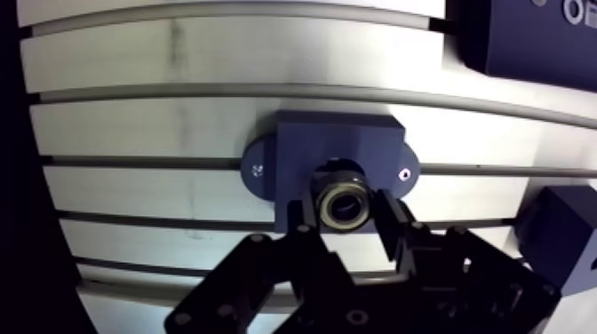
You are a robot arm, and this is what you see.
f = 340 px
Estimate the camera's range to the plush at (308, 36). I can't see the plush here.
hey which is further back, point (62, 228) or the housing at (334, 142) For point (62, 228) versus the housing at (334, 142), the deeper object is point (62, 228).
